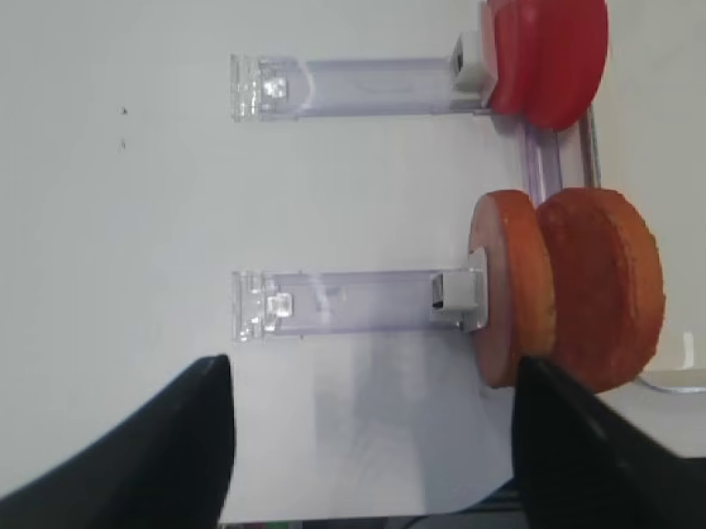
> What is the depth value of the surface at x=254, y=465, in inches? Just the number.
13.0
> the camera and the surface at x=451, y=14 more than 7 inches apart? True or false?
True
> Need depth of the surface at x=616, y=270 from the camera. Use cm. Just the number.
25.7
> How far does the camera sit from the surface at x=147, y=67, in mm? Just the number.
363
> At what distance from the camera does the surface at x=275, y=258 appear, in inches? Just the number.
13.6
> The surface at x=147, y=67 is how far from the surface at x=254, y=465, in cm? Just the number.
23.2
